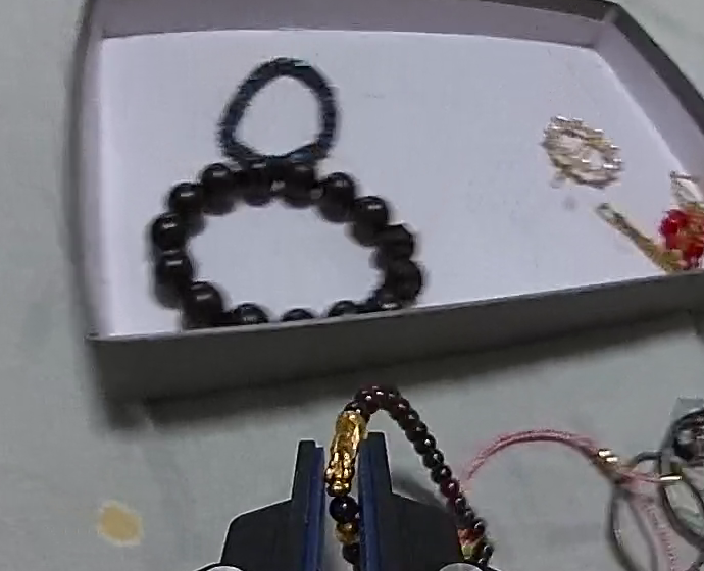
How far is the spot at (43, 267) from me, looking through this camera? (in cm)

Around 18.9 centimetres.

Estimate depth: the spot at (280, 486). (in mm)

165 millimetres.

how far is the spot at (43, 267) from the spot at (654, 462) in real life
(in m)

It's about 0.217 metres.

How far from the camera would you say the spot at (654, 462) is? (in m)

Roughly 0.194 metres.

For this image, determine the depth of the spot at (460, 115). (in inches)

I'd say 10.8 inches.

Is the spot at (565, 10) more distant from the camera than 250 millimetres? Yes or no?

Yes.

